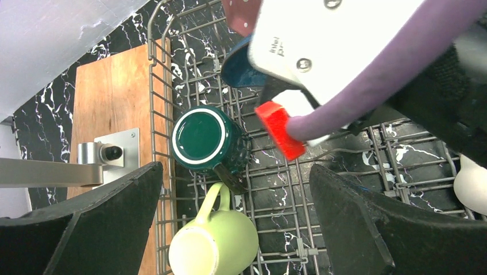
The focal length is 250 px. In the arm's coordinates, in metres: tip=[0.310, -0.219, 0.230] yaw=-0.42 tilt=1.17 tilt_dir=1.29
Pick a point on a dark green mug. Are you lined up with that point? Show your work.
Dark green mug: pixel (210, 140)
Going straight down, the gripper lands at: (283, 191)
Error right in the picture ≈ -0.069 m
Error up in the picture ≈ 0.054 m
Picture right, in the arm's axes = (cos(yaw), sin(yaw)) = (cos(-0.42), sin(-0.42)) = (0.913, -0.408)
Picture up, in the arm's axes = (-sin(yaw), cos(yaw)) = (0.408, 0.913)
Move = error right × picture right + error up × picture up = -0.069 × (0.913, -0.408) + 0.054 × (0.408, 0.913) = (-0.041, 0.077) m
Goal = tip + move = (0.310, -0.219) + (-0.041, 0.077) = (0.269, -0.142) m
Length of the move = √((-0.041)² + 0.077²) = 0.087 m
Lined up (within 0.02 m)? 0.087 ≥ 0.02, so no
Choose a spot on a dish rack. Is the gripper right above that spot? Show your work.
Dish rack: pixel (394, 158)
Going straight down, the gripper lands at: (283, 191)
Error right in the picture ≈ 0.142 m
Error up in the picture ≈ 0.036 m
Picture right, in the arm's axes = (cos(yaw), sin(yaw)) = (cos(-0.42), sin(-0.42)) = (0.913, -0.408)
Picture up, in the arm's axes = (-sin(yaw), cos(yaw)) = (0.408, 0.913)
Move = error right × picture right + error up × picture up = 0.142 × (0.913, -0.408) + 0.036 × (0.408, 0.913) = (0.144, -0.025) m
Goal = tip + move = (0.310, -0.219) + (0.144, -0.025) = (0.454, -0.244) m
Length of the move = √(0.144² + (-0.025)²) = 0.146 m
Lined up (within 0.02 m)? 0.146 ≥ 0.02, so no
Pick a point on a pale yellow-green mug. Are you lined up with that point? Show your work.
Pale yellow-green mug: pixel (213, 247)
Going straight down, the gripper lands at: (283, 191)
Error right in the picture ≈ -0.055 m
Error up in the picture ≈ -0.060 m
Picture right, in the arm's axes = (cos(yaw), sin(yaw)) = (cos(-0.42), sin(-0.42)) = (0.913, -0.408)
Picture up, in the arm's axes = (-sin(yaw), cos(yaw)) = (0.408, 0.913)
Move = error right × picture right + error up × picture up = -0.055 × (0.913, -0.408) + (-0.060) × (0.408, 0.913) = (-0.075, -0.032) m
Goal = tip + move = (0.310, -0.219) + (-0.075, -0.032) = (0.235, -0.251) m
Length of the move = √((-0.075)² + (-0.032)²) = 0.082 m
Lined up (within 0.02 m)? 0.082 ≥ 0.02, so no
